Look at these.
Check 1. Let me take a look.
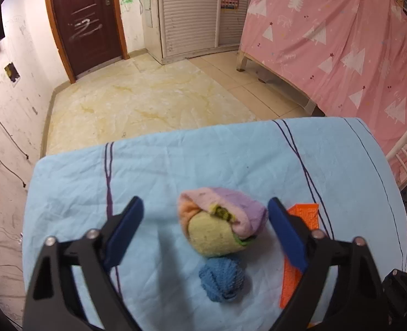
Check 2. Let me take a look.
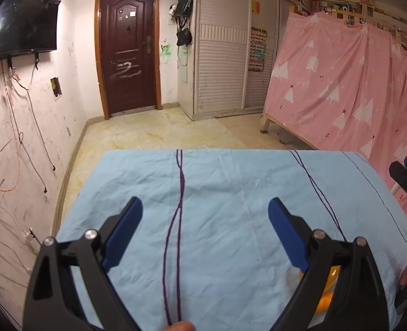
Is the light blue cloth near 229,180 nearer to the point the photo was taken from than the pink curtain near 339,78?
yes
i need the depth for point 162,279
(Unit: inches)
4.8 in
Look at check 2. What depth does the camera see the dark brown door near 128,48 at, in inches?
67.8 in
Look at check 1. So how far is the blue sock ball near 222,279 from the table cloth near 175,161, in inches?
4.4 in
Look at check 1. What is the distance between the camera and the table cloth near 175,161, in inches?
6.3 in
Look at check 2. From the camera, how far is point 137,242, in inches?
5.8 in
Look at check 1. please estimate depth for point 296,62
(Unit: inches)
41.0 in
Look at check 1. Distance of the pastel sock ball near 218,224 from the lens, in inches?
4.0 in
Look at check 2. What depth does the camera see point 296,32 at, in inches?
44.0 in
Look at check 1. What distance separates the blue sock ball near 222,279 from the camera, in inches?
3.5 in
